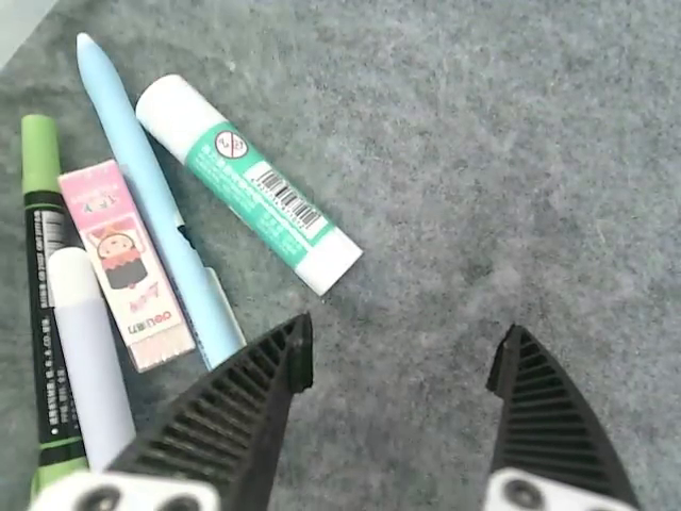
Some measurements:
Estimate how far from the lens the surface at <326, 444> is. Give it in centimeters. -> about 14.5 cm
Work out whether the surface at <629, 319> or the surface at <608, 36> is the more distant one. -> the surface at <608, 36>
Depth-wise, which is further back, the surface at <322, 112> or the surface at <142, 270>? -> the surface at <322, 112>
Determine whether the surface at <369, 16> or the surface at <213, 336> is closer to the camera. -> the surface at <213, 336>
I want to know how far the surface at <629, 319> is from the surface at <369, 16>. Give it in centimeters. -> about 15.2 cm
